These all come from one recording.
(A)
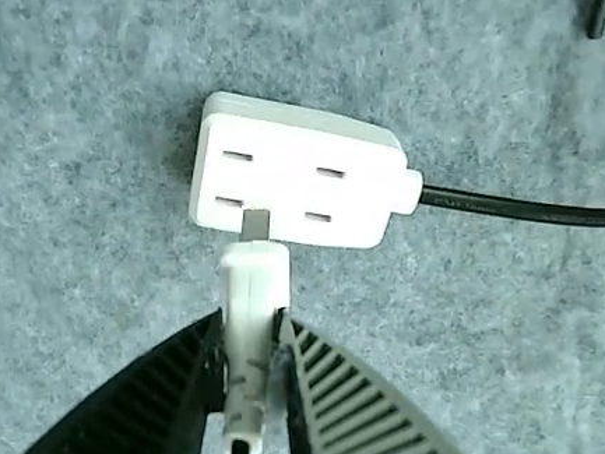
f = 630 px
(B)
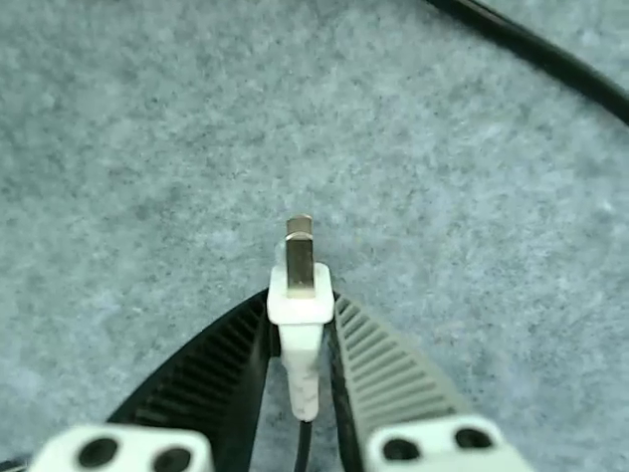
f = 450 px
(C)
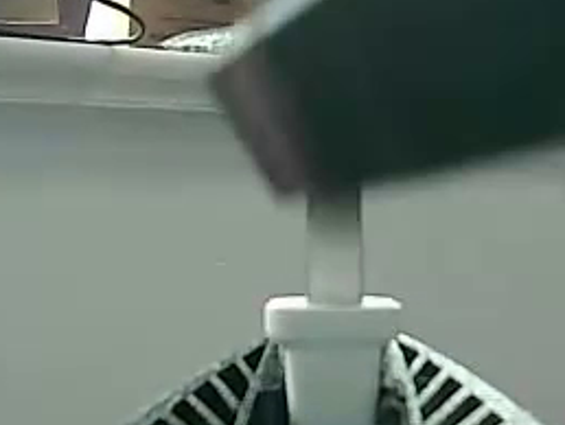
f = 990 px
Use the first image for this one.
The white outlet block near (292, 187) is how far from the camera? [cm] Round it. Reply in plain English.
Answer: The picture puts the white outlet block near (292, 187) at a depth of 15 cm.
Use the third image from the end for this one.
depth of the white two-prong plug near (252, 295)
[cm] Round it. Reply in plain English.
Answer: Measured from the camera, the white two-prong plug near (252, 295) is 13 cm away.
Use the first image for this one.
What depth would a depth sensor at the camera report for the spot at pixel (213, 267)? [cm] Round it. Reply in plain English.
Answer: Looking through the camera, the spot at pixel (213, 267) is about 18 cm away.
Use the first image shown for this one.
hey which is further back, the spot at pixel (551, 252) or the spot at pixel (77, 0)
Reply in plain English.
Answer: Between the spot at pixel (551, 252) and the spot at pixel (77, 0), the object deeper in the scene is the spot at pixel (551, 252).
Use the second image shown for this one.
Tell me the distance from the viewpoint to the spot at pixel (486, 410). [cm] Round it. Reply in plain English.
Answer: Measured from the camera, the spot at pixel (486, 410) is 13 cm away.
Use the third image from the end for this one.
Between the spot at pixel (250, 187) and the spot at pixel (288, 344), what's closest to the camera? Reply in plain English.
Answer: Of the spot at pixel (250, 187) and the spot at pixel (288, 344), the camera is closer to the spot at pixel (288, 344).
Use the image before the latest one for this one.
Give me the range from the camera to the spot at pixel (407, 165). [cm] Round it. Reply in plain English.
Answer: The spot at pixel (407, 165) sits 11 cm from the camera.
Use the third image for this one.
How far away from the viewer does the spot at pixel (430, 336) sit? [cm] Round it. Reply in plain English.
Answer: The distance between the lens and the spot at pixel (430, 336) is 62 cm.
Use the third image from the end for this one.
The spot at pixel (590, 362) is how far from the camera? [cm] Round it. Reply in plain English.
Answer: Relative to the camera, the spot at pixel (590, 362) sits at a depth of 20 cm.
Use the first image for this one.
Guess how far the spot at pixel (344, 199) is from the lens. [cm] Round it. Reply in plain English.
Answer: The depth of the spot at pixel (344, 199) is 15 cm.
